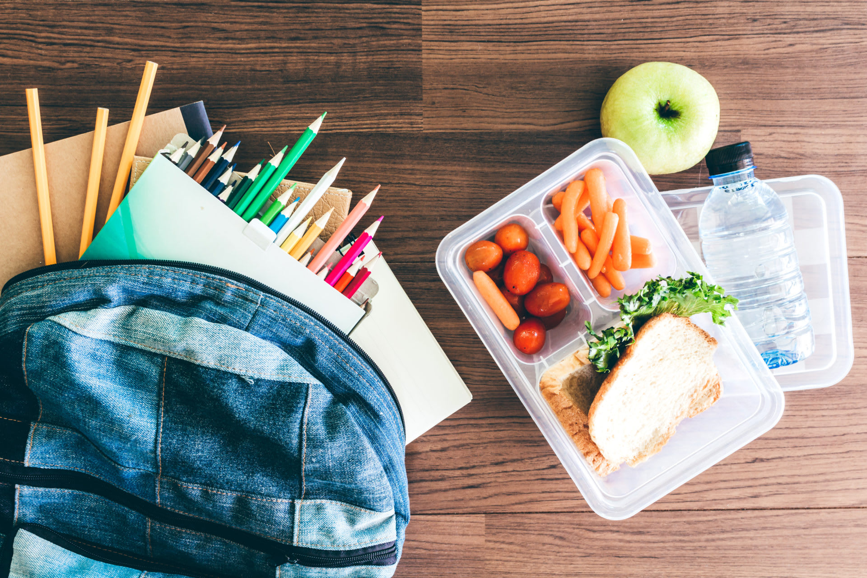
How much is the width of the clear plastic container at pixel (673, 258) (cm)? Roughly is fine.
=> 15 centimeters
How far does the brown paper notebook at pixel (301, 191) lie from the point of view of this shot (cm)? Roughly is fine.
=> 35 centimeters
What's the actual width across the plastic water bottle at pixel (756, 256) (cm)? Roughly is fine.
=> 6 centimeters
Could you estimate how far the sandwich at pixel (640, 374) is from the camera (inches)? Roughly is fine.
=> 14 inches
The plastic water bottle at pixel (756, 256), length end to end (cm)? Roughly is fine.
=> 16 centimeters
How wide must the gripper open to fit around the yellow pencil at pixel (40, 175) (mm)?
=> 6 millimeters
